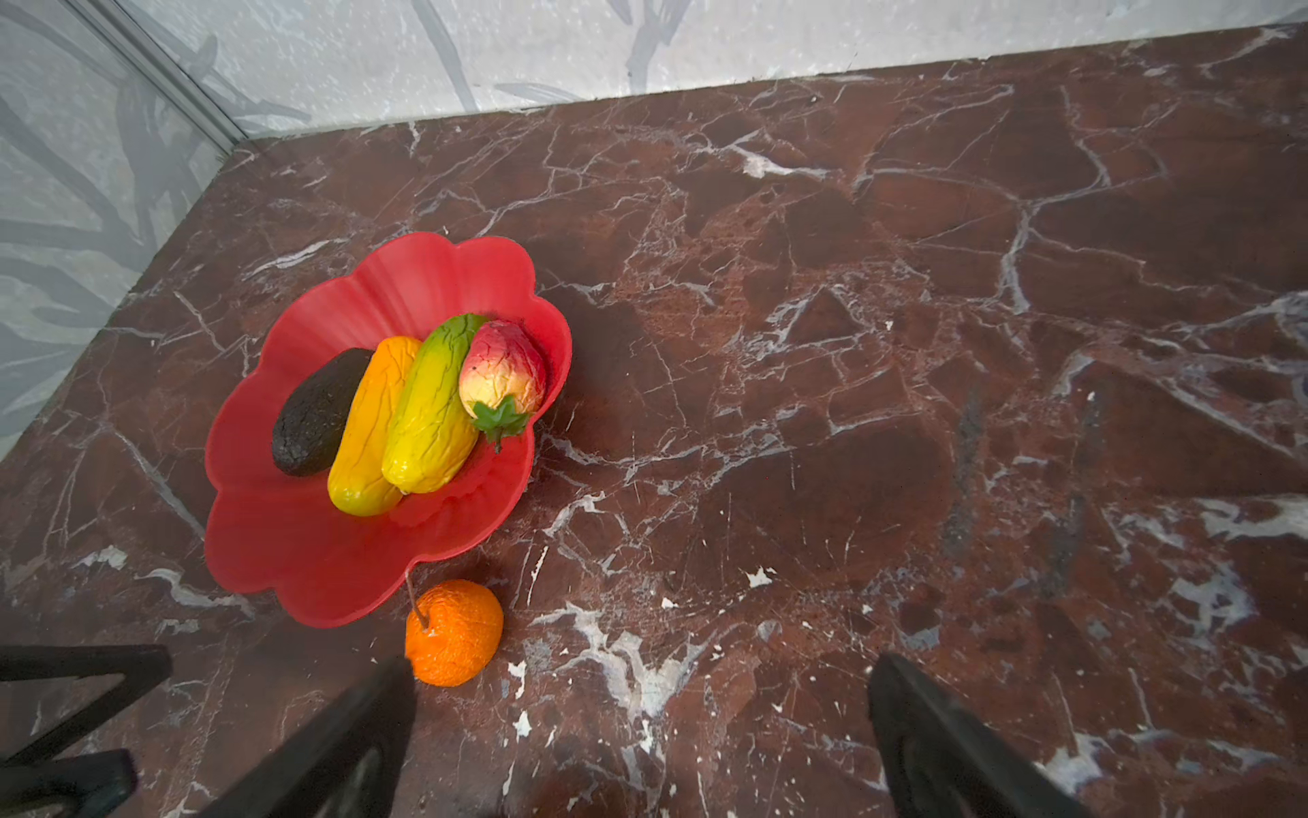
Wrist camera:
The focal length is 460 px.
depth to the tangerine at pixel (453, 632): 23 centimetres
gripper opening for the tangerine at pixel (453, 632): 5 centimetres
